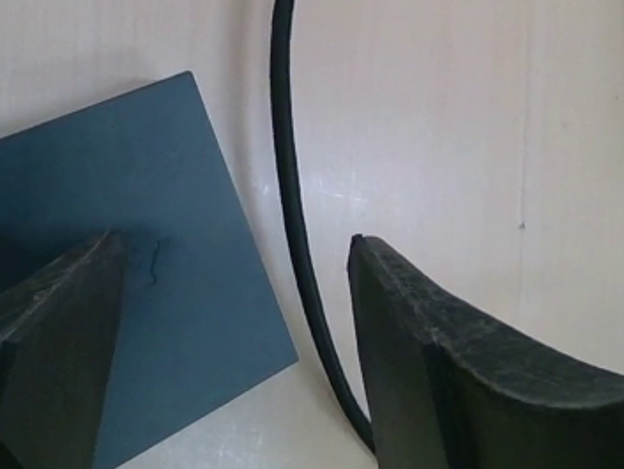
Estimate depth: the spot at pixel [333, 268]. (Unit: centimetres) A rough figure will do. 26 centimetres
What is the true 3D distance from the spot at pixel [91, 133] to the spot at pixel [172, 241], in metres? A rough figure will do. 0.04 metres
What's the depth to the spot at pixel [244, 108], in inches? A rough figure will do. 9 inches
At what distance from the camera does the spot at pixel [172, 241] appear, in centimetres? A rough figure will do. 21 centimetres
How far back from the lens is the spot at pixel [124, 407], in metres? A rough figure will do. 0.20 metres
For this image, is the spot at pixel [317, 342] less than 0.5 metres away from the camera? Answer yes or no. yes
